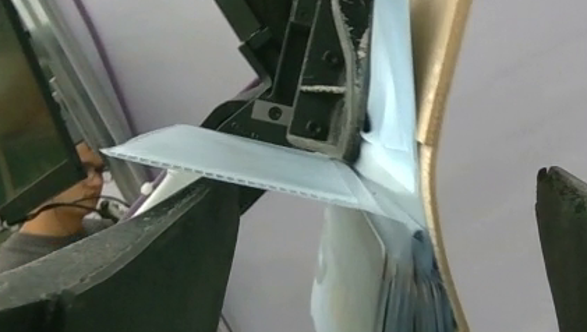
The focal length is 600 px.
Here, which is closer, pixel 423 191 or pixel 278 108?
pixel 423 191

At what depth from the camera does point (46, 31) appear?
2.512ft

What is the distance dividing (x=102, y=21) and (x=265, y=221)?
1.036 ft

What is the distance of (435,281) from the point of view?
12.1 centimetres

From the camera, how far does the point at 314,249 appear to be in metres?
0.772

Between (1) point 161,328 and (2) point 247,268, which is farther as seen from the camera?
(2) point 247,268

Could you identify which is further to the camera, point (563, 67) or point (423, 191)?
point (563, 67)

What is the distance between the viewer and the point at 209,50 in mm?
740

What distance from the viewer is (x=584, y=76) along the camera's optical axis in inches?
24.66

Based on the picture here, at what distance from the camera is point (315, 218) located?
759 millimetres

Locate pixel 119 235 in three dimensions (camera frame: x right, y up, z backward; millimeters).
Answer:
(-28, -11, -107)

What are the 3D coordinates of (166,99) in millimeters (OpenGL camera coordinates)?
(-152, 83, -774)

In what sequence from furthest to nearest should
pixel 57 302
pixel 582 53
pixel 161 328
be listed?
pixel 582 53 > pixel 161 328 > pixel 57 302

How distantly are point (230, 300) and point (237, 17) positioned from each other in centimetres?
53.2

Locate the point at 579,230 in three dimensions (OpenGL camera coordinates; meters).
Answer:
(0.053, -0.012, -0.107)

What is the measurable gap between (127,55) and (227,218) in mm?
672

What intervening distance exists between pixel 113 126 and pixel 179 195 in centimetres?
68.5

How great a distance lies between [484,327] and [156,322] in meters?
0.714

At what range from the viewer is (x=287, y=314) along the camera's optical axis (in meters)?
0.809

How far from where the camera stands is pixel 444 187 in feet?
2.328

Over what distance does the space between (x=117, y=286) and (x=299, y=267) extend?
704 millimetres

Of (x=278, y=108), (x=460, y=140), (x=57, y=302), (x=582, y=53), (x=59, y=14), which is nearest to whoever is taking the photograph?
(x=57, y=302)

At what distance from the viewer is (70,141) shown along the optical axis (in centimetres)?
65.4
